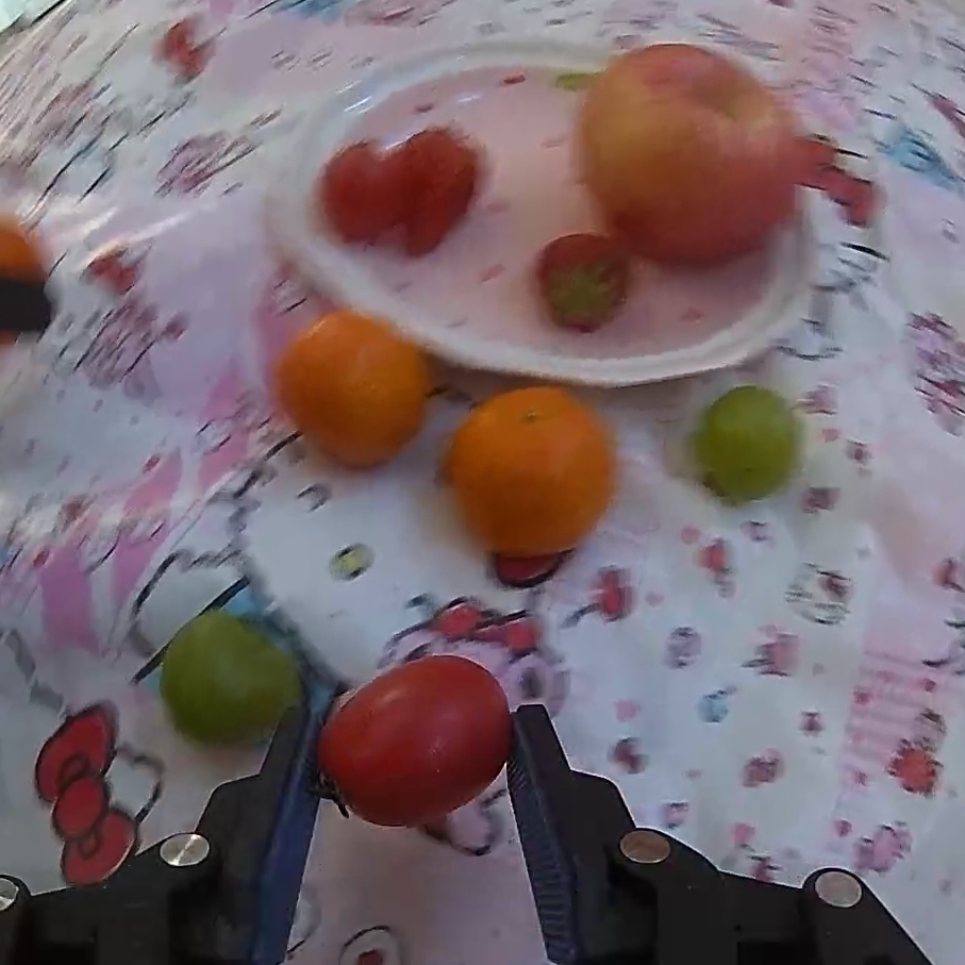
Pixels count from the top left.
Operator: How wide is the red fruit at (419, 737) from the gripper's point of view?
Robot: roughly 1.3 inches
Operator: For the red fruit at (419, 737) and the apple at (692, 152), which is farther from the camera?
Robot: the apple
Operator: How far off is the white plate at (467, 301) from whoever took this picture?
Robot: roughly 8.2 inches
